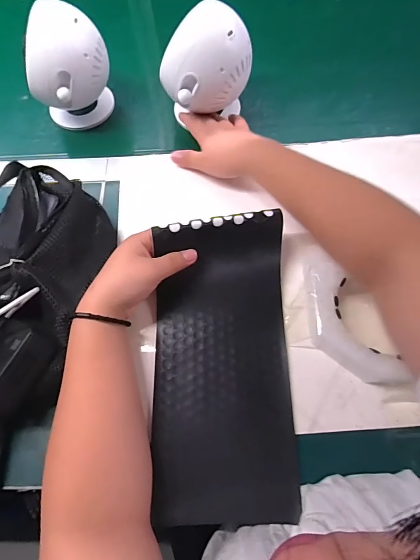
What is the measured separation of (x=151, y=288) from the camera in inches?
13.04

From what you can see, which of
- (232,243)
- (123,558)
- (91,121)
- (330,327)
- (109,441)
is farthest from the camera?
(91,121)

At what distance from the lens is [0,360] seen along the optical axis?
0.305 meters

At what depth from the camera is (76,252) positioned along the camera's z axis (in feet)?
1.181

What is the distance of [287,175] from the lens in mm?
366

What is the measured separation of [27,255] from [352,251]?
1.028 feet

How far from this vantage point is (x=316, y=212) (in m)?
0.347

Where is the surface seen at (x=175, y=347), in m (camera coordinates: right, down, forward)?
(-0.035, 0.069, 0.352)

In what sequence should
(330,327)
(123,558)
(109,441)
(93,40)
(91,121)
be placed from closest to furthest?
(123,558) < (109,441) < (330,327) < (93,40) < (91,121)

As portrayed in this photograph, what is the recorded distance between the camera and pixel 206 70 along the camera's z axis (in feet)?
1.266

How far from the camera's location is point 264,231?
1.169 feet

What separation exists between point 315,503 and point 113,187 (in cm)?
40.2

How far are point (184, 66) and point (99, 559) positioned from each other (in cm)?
46.2

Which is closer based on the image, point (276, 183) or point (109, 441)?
point (109, 441)

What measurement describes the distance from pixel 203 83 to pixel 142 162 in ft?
0.417

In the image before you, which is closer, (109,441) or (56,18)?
(109,441)

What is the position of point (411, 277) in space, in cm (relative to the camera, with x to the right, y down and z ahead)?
(16.4, -0.2, 27.8)

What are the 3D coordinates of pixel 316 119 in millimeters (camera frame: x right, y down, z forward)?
(151, -227, 482)

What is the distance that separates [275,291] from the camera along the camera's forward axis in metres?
0.363

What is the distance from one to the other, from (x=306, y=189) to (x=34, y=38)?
35.0 centimetres

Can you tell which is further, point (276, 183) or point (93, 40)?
point (93, 40)

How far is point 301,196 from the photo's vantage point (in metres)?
0.357
